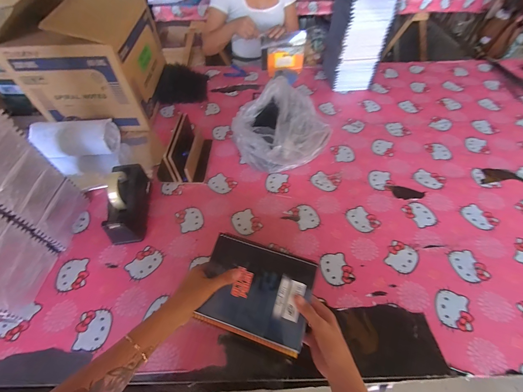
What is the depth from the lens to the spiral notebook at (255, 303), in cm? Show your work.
Opposite edges: (207, 266), (309, 300)
Actual size parallel to the image plane ≈ 19.7 cm
Size in the image = √((309 − 207)² + (300 − 266)²) = 108 px
Focal length ≈ 250 px
Depth = focal length × actual size / size in the image = 250 × 19.7 / 108 = 45.6 cm
